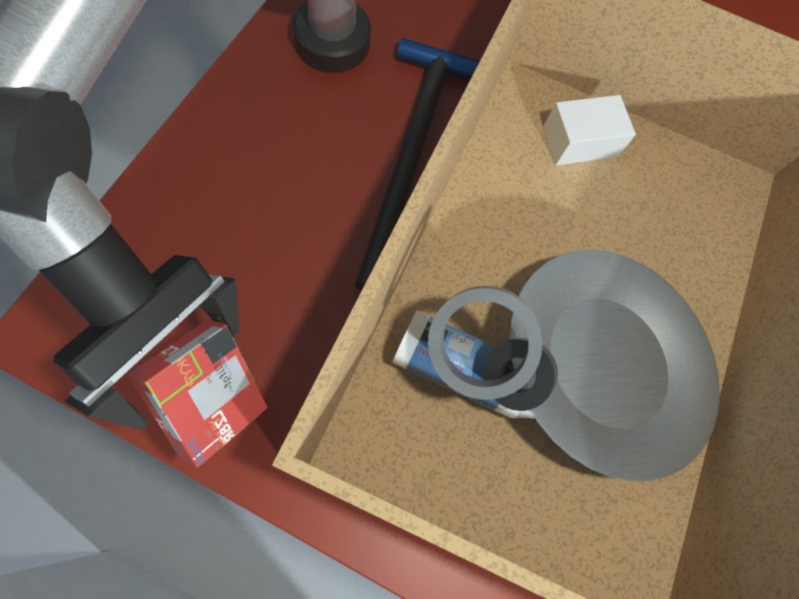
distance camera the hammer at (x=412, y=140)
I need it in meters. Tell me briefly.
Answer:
0.684 m or so.
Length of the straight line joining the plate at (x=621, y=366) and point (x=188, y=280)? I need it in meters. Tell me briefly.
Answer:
My estimate is 0.435 m.
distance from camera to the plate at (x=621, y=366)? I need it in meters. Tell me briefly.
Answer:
Estimated at 0.599 m.
